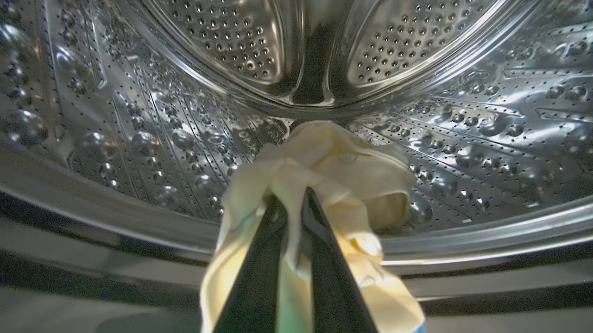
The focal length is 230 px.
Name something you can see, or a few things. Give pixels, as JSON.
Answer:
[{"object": "clothes", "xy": [343, 167]}, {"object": "drum", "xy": [139, 139]}]

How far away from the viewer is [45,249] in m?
0.095

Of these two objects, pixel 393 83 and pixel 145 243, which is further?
pixel 393 83

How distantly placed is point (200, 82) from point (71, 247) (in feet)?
0.751

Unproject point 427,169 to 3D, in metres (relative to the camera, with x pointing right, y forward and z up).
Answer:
(0.139, 0.236, -0.009)

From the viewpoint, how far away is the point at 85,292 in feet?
0.321

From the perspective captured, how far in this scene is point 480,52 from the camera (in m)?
0.242

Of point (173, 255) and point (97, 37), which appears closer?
point (173, 255)

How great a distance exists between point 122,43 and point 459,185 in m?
0.354

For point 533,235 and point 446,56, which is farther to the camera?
point 446,56

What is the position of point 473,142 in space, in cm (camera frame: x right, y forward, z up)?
(17.7, 22.1, 2.0)

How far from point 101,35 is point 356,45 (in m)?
0.266

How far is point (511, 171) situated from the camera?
188 mm

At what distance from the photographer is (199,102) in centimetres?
27.0

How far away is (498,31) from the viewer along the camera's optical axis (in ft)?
0.746

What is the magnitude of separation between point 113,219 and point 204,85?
8.23 inches

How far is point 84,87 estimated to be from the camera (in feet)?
0.575

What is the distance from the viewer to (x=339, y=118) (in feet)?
1.034
